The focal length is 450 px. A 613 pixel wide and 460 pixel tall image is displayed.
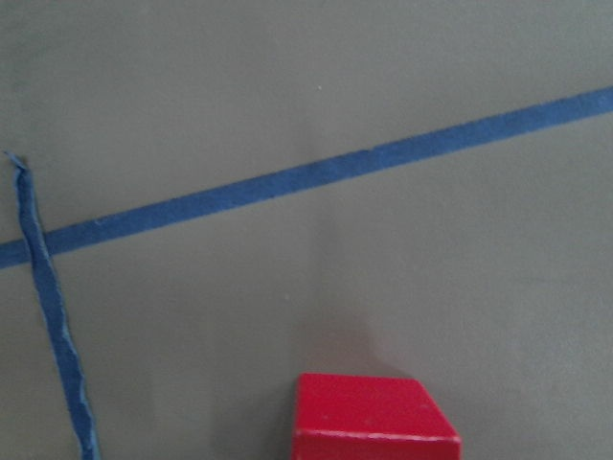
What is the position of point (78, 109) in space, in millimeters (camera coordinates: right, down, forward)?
(-92, -49, 179)

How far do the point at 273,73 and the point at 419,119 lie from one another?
61mm

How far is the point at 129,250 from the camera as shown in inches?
7.09

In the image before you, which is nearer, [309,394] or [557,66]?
[309,394]

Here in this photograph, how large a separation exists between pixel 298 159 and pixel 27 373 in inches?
5.54

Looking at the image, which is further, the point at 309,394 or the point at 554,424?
the point at 554,424

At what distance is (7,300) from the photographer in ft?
0.592

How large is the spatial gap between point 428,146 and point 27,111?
16.2 cm

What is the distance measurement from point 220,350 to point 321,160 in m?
0.087

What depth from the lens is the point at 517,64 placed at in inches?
7.08

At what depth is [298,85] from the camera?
179 millimetres

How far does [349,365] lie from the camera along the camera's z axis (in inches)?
7.15

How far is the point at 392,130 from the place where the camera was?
180 millimetres

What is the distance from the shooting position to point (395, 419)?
0.141 metres

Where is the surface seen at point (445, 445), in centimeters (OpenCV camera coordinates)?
(4.0, 6.2, 13.0)

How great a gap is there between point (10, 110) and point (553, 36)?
0.727ft

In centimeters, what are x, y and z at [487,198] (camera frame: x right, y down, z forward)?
(7.3, -1.4, 18.1)

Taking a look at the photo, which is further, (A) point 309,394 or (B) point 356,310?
(B) point 356,310

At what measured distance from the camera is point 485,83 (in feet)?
0.590

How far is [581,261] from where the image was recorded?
18.2 centimetres

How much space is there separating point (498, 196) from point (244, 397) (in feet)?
0.432
